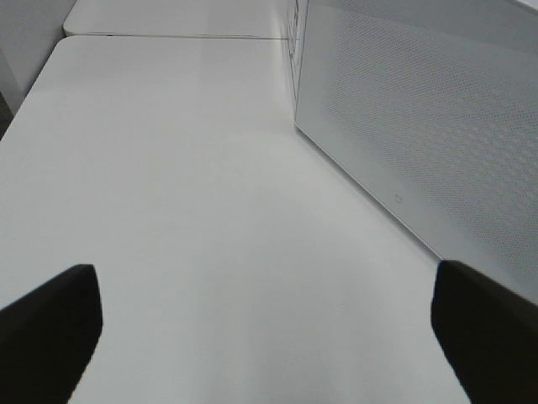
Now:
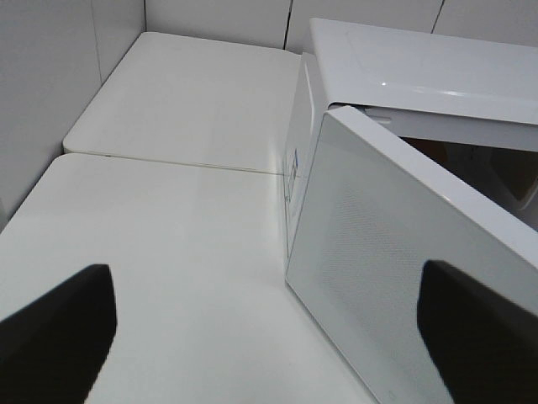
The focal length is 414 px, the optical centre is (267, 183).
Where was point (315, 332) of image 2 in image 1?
[326, 165]
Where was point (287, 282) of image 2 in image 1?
[297, 127]
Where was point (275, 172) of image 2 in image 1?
[279, 37]
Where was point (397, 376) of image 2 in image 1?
[402, 179]
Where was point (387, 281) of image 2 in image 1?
[389, 84]
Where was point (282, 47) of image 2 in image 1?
out of view
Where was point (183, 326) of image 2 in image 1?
[202, 169]
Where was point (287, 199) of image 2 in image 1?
[292, 55]
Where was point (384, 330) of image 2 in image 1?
[388, 137]
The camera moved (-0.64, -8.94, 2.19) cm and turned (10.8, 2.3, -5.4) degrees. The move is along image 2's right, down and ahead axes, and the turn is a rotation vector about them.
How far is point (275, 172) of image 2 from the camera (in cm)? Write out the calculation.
Same point in image 1: (279, 37)
Lens distortion: small
With the camera's turn undone = (279, 37) rotated by (-10.8, -2.3, 5.4) degrees = (272, 121)
Shift in y = 121 - 172 = -51 px
Pixels from centre = 121 - 183 = -62 px
Depth = (focal length × move down - pixels from centre × move ahead) / shift = (414 × (-8.94) - (-62) × 2.19) / (-51) = (-3701.16 - (-135.78)) / (-51) = -3565.38 / (-51) = 69.9 cm
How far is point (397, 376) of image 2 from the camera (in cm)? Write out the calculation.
Same point in image 1: (402, 179)
Lens distortion: small
With the camera's turn undone = (402, 179) rotated by (-10.8, -2.3, 5.4) degrees = (382, 269)
Shift in y = 269 - 376 = -107 px
Pixels from centre = 269 - 183 = 86 px
Depth = (focal length × move down - pixels from centre × move ahead) / shift = (414 × (-8.94) - 86 × 2.19) / (-107) = (-3701.16 - 188.34) / (-107) = -3889.5 / (-107) = 36.4 cm
